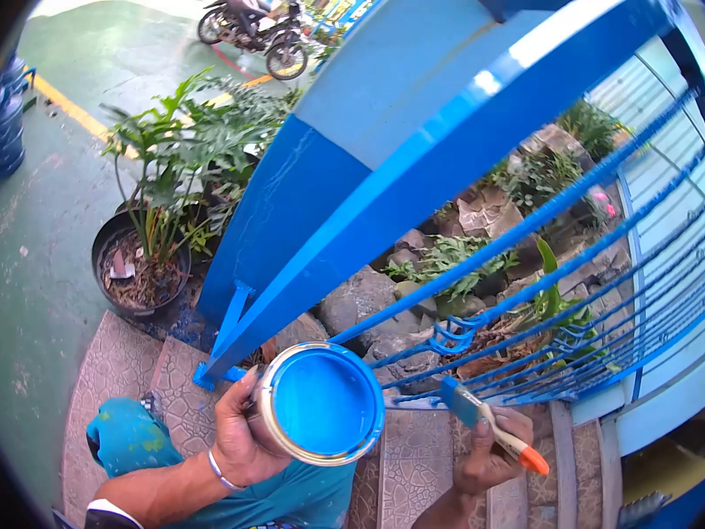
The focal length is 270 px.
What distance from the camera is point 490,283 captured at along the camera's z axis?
1631 mm

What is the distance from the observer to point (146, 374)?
0.70 m

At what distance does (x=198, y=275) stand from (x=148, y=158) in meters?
0.71

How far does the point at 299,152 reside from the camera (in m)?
0.44

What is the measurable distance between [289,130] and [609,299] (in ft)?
5.03

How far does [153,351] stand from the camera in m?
0.75

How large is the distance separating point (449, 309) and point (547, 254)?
795mm

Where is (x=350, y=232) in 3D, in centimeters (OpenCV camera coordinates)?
(-0.1, -2.2, 18.7)

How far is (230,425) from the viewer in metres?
0.22

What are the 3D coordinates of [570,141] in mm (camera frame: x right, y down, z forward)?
(1449, -822, 1227)

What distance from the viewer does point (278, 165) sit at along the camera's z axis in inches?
18.19

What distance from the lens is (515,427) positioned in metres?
0.21

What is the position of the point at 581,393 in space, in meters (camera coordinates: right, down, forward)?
(1.030, 0.613, 0.794)

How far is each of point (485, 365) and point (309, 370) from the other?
2.733 ft

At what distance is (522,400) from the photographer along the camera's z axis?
679 mm

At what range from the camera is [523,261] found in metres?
1.27
